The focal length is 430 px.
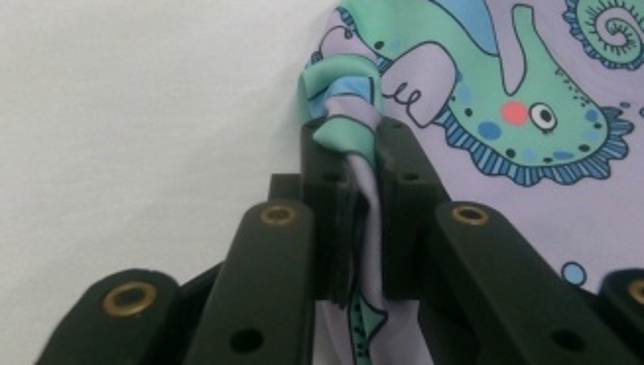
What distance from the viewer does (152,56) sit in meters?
0.12

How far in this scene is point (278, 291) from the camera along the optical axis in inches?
2.37

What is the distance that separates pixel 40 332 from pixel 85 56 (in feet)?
0.23

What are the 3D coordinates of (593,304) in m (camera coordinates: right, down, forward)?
(0.042, 0.019, 0.065)

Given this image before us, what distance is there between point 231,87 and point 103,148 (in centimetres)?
3.7

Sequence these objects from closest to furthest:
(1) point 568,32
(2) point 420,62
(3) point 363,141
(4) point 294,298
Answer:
(4) point 294,298, (3) point 363,141, (2) point 420,62, (1) point 568,32

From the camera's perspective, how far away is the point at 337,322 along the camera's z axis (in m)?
0.09

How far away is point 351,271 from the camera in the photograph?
88 millimetres

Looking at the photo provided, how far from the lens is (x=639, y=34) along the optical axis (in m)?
0.15

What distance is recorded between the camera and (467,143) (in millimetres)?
111

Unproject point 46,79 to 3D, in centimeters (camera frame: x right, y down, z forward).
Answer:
(-7.0, -2.6, 10.8)

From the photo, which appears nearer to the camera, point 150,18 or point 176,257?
point 176,257

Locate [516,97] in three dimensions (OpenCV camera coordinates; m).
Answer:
(0.055, -0.024, 0.121)

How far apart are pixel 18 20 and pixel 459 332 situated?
13.1 cm

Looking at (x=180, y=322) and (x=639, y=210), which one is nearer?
(x=180, y=322)

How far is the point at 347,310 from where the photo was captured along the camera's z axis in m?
0.09

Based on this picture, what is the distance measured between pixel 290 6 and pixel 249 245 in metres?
0.09

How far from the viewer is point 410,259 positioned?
84mm

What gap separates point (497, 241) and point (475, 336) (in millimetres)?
16

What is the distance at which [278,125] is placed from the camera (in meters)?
0.12

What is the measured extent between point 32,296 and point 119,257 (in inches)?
0.72

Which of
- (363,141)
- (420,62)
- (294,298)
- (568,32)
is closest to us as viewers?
(294,298)

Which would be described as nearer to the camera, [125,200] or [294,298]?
[294,298]
